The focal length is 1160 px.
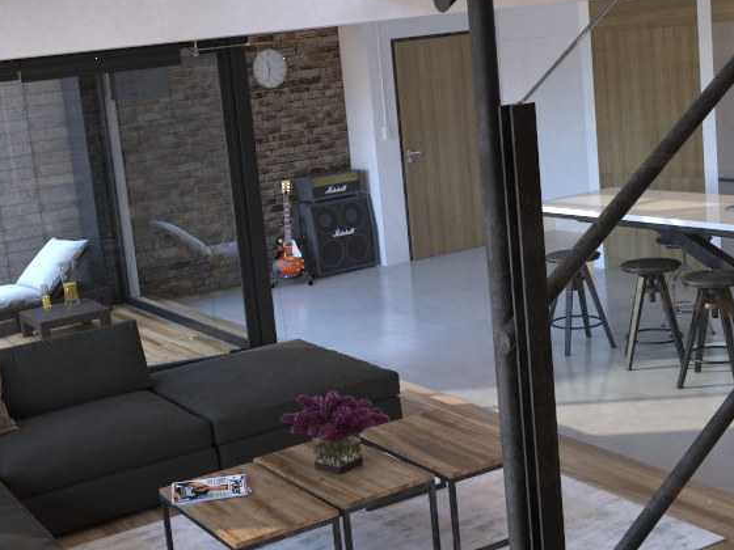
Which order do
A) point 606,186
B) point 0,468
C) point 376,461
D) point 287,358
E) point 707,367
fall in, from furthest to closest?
point 287,358 > point 0,468 > point 376,461 > point 707,367 > point 606,186

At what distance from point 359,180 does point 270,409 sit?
19.5 feet

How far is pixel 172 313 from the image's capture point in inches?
291

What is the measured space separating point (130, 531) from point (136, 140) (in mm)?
2998

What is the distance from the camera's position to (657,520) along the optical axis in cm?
127

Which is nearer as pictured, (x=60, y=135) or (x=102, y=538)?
(x=102, y=538)

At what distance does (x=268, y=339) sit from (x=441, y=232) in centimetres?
423

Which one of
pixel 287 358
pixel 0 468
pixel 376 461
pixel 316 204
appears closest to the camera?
pixel 376 461

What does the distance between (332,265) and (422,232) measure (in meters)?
1.00

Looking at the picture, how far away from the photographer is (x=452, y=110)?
11.4m

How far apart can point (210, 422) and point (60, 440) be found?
67 cm

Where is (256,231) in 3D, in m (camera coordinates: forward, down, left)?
(7.40, -0.28, 0.71)

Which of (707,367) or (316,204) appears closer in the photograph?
(707,367)

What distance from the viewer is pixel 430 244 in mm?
11410

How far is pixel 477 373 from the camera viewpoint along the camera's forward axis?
24.4ft

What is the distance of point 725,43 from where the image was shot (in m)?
1.24

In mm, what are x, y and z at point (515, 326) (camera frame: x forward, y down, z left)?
(1149, 50, -144)

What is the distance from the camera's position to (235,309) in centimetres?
749

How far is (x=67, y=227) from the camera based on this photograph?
280 inches

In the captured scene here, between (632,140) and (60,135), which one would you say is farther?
(60,135)

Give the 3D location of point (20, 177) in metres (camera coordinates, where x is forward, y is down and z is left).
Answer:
(6.97, -0.60, 2.13)

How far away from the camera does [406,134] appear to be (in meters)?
11.1

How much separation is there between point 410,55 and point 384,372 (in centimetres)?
594
